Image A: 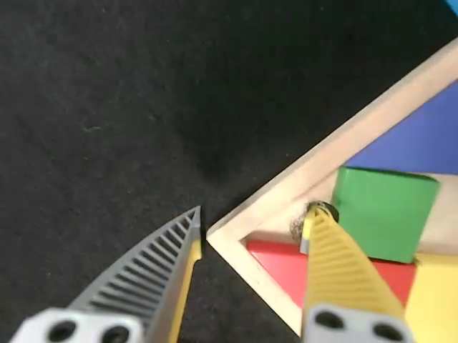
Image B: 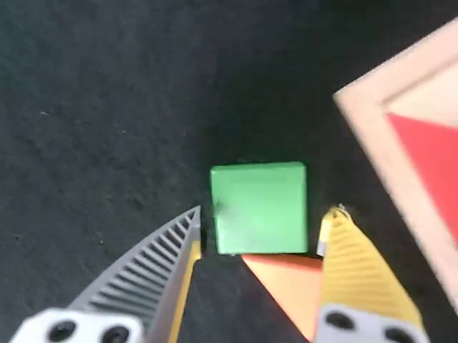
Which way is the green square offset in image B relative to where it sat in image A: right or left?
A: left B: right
A
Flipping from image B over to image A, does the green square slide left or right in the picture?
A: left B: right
B
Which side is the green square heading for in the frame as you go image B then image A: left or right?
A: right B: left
A
